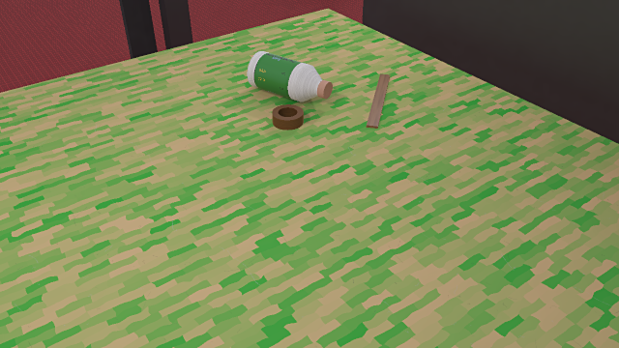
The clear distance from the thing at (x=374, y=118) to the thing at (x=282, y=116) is 0.105 metres.
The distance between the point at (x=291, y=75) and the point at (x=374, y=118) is 0.160 metres.
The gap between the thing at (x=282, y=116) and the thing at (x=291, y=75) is 0.025 metres.
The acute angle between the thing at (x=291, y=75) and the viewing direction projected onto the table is 56 deg.
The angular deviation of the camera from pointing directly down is 54 deg.
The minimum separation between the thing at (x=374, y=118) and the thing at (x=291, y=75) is 0.073 metres.
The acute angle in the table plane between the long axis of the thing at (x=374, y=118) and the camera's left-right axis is 78 deg.
